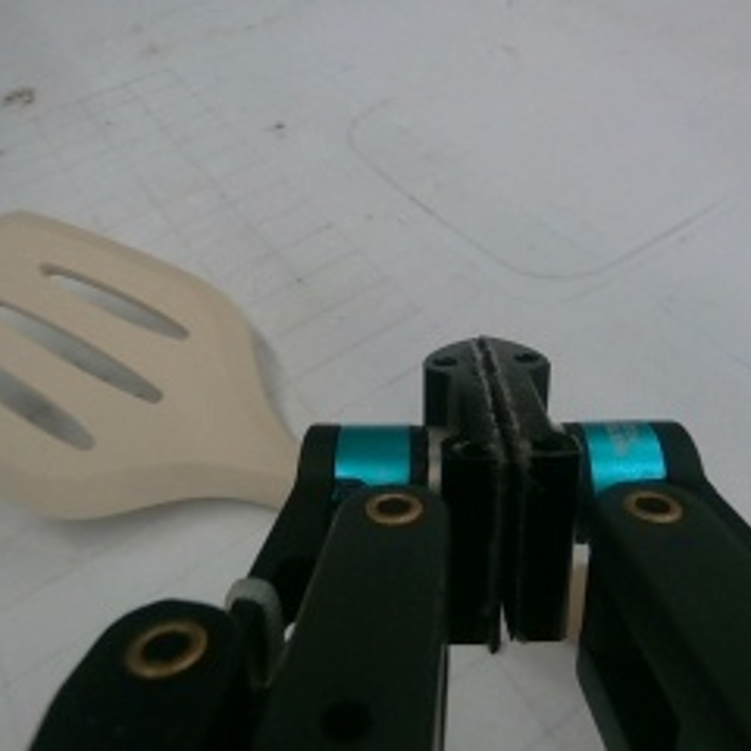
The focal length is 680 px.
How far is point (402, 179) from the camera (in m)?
0.268
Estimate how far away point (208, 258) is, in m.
0.248
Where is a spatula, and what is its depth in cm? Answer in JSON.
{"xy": [82, 383], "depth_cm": 17.8}
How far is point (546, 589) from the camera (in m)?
0.076
